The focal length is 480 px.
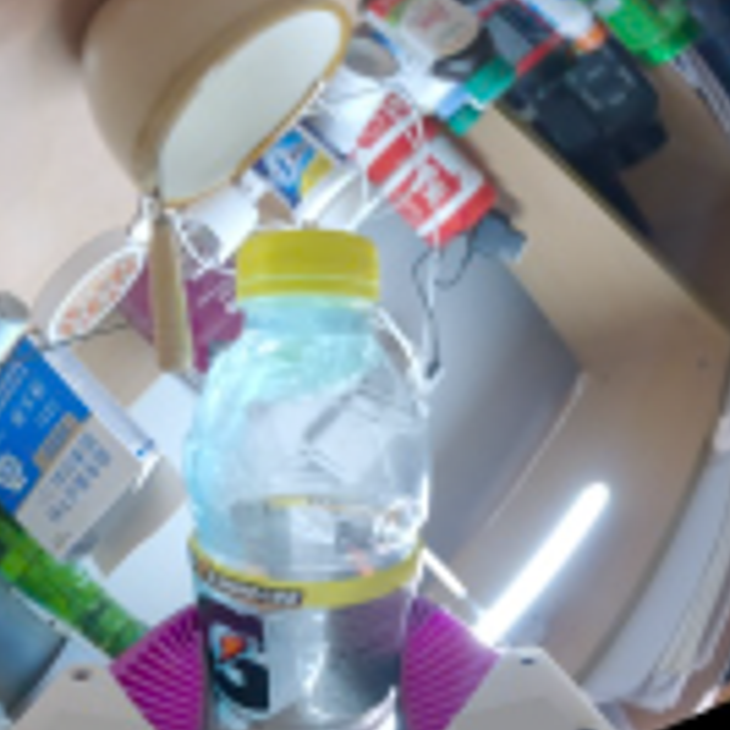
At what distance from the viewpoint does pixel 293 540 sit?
0.087m

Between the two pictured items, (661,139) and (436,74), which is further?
(661,139)

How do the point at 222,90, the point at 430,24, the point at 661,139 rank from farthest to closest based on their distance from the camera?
1. the point at 661,139
2. the point at 430,24
3. the point at 222,90

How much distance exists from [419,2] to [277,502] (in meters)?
0.329

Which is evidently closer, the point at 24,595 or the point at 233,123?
the point at 233,123

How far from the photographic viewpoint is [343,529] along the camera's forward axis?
0.089m

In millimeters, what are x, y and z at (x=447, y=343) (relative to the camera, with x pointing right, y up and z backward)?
(118, 32, -678)

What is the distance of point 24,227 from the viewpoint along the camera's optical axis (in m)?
0.190

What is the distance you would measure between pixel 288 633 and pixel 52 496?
11.61 inches

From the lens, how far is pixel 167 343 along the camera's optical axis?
0.138 m

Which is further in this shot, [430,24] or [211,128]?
[430,24]

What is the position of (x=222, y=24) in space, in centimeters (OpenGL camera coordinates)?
(-3.4, 9.2, -9.9)

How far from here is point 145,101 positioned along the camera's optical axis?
10.6 centimetres

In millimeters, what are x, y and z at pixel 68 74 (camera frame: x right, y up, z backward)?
(-110, 119, -135)

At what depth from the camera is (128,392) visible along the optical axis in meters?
0.432

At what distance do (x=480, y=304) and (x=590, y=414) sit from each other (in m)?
0.236

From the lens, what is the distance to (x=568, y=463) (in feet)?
1.693

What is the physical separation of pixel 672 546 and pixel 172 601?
0.587m

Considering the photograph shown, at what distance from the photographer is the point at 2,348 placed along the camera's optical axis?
0.222m

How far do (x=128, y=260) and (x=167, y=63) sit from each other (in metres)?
0.251

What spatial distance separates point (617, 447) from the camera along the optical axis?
0.465 m

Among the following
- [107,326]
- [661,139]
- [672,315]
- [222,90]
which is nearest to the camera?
[222,90]

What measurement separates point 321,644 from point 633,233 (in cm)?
50.4
